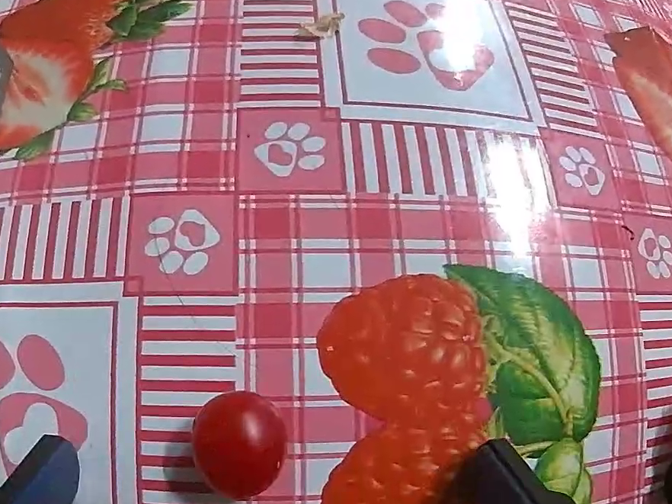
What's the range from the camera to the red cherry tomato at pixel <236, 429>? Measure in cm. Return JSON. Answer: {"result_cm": 9.5}
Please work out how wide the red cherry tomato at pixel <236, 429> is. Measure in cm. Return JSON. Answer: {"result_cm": 2.0}
